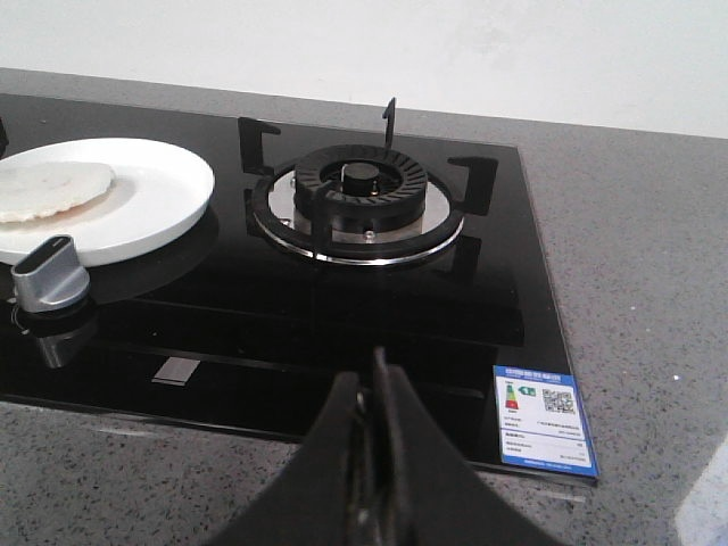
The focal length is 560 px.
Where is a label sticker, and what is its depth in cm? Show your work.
Pixel: (544, 435)
Endpoints: (499, 425), (582, 417)
Span in pixels = √((582 - 499)² + (425 - 417)²) = 83 px
Real span ≈ 4.6 cm
Depth = focal length × real span / span in pixels = 560 × 4.6 / 83 = 31.0 cm
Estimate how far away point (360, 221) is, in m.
0.43
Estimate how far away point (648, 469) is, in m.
0.29
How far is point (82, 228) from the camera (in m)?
0.42
